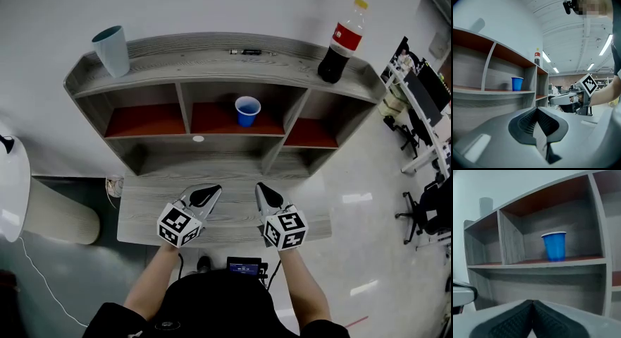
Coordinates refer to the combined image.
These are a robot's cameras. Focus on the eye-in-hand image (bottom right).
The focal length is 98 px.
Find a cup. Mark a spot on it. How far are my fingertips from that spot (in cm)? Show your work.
Where the fingertips would meet: at (526, 296), depth ≈ 10.7 cm
Cup: at (555, 244), depth ≈ 26.2 cm
Forward = object depth − fingertip depth = 26.2 − 10.7 = 15.5 cm
Right of the fingertips ≈ 6.8 cm
Down from the fingertips ≈ -6.8 cm
Distance = √(forward² + right² + down²) = √(15.5² + 6.8² + (-6.8)²) = 18.2 cm
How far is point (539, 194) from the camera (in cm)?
27.5
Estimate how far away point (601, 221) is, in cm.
18.4
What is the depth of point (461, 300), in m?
0.126
